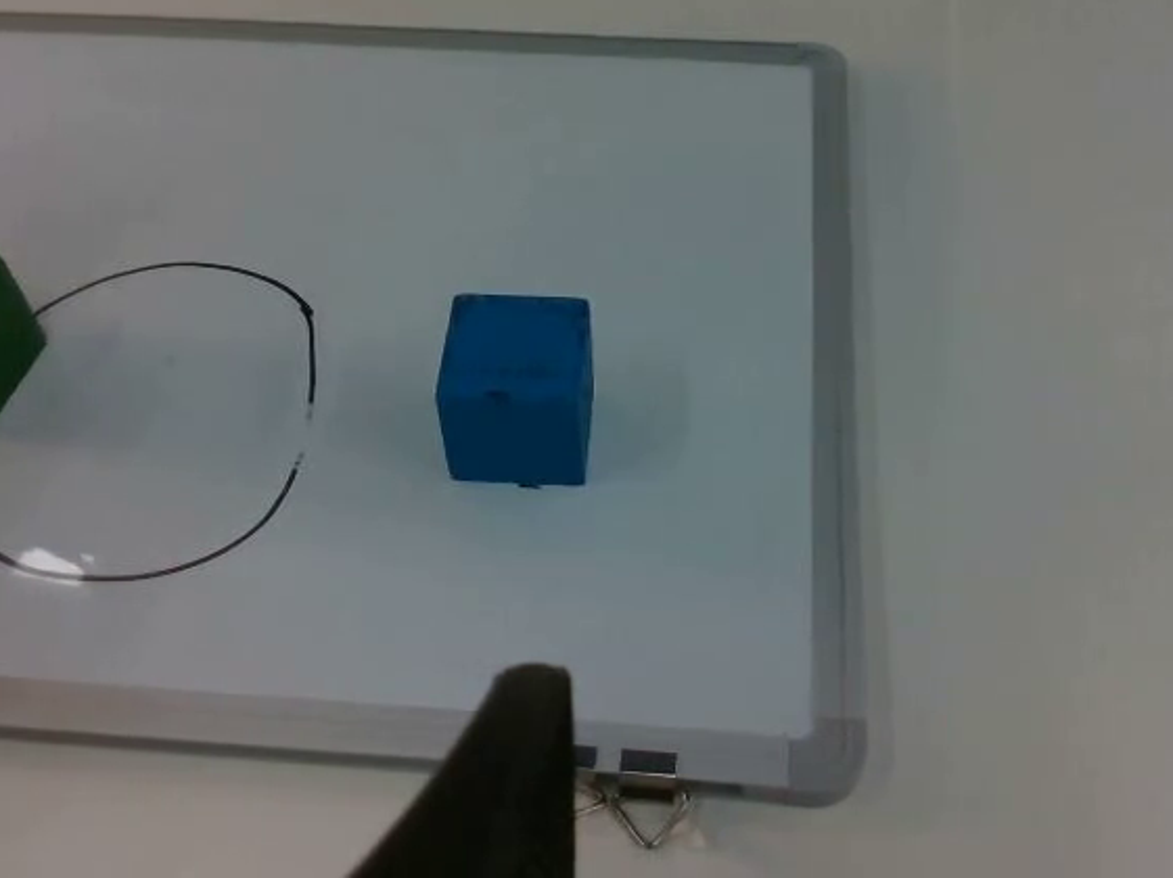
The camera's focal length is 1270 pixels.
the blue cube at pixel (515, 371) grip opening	5cm
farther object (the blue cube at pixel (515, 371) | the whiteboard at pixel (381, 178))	the whiteboard
